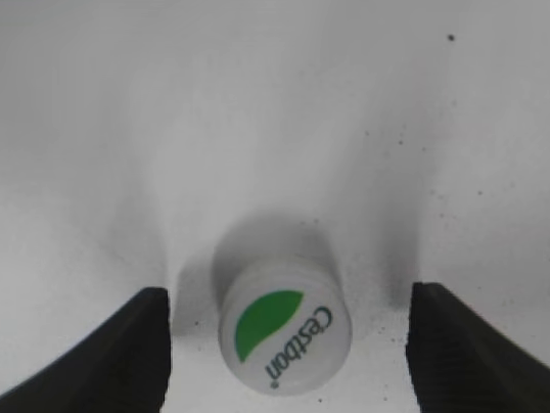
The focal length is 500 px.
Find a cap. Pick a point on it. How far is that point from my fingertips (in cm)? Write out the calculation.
Where the fingertips would meet: pixel (292, 323), depth ≈ 12.1 cm
Cap: pixel (286, 334), depth ≈ 11.2 cm
Forward = object depth − fingertip depth = 11.2 − 12.1 = -0.9 cm
Right of the fingertips ≈ -0.1 cm
Down from the fingertips ≈ 0.0 cm
Straight-line distance = √(forward² + right² + down²) = √((-0.9)² + (-0.1)² + 0.0²) = 0.9 cm
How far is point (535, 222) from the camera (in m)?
0.12
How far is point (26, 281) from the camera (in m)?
0.12
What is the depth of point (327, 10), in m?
0.10
